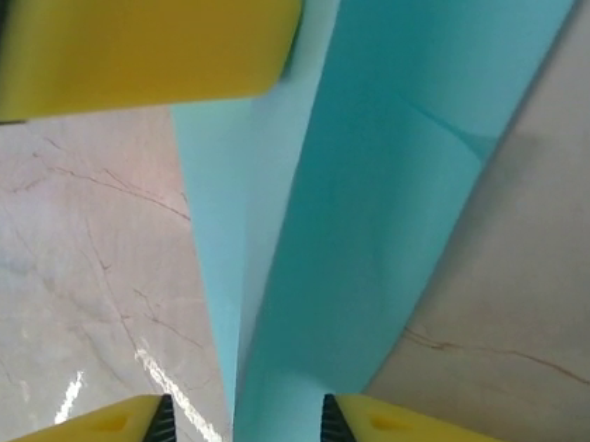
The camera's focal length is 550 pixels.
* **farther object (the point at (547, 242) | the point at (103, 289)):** The point at (103, 289)
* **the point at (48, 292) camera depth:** 167 mm
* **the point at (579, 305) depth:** 80 mm
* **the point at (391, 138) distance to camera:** 92 mm
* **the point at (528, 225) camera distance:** 83 mm
